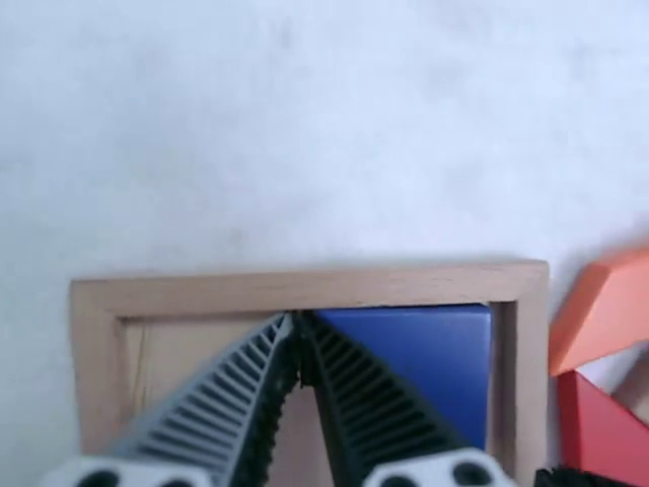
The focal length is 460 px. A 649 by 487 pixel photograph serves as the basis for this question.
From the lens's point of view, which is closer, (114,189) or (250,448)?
(250,448)

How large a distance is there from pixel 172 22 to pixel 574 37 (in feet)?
0.34

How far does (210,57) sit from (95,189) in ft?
0.14

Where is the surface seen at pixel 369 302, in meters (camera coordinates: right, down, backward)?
(0.012, 0.015, -0.119)

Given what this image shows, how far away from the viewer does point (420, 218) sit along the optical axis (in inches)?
4.82

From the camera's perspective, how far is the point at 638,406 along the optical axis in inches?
5.08

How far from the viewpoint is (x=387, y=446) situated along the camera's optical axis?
84 mm

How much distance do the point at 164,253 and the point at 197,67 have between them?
0.149 ft

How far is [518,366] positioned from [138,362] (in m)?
0.10

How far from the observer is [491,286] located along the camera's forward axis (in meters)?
0.12

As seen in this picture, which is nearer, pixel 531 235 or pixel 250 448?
pixel 250 448

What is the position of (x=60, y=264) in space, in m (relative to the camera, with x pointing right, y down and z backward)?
(-0.063, 0.005, -0.110)

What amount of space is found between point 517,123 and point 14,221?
0.13 m

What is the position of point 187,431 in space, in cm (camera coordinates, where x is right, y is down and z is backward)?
(-2.6, 3.5, -8.5)

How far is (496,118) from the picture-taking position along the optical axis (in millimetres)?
122

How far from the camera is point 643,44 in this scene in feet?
0.41

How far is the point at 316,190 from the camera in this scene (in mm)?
117

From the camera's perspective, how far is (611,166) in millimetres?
129

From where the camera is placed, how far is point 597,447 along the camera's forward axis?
5.07 inches

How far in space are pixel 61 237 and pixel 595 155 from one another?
14.1 cm

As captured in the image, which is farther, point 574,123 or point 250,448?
point 574,123
